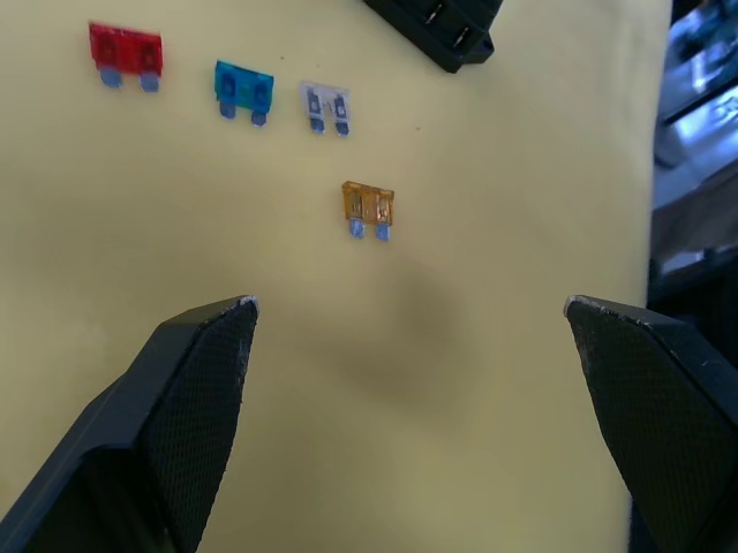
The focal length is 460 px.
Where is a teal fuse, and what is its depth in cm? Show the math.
Position in the image: (242, 86)
Edges: (215, 87), (270, 103)
Apparent span = √((270 - 215)² + (103 - 87)²) = 57 px
Actual span ≈ 1.8 cm
Distance = focal length · actual span / apparent span = 460 · 1.8 / 57 = 14.5 cm
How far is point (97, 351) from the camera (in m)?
0.104
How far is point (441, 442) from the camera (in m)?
0.129
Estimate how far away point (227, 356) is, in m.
0.084
